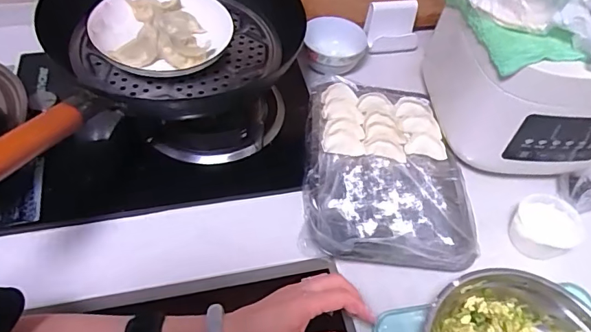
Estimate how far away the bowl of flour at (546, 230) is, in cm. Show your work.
Endpoints: (507, 229), (585, 229)
Real size ≈ 9.7 cm
Apparent size = 585 − 507 = 78 px
Focal length ≈ 450 px
Depth = focal length × real size ÷ apparent size = 450 × 9.7 ÷ 78 = 56.0 cm
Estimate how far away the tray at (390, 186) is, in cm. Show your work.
Endpoints: (390, 89), (390, 265)
Real size ≈ 23.9 cm
Apparent size = 265 − 89 = 176 px
Depth = focal length × real size ÷ apparent size = 450 × 23.9 ÷ 176 = 61.1 cm
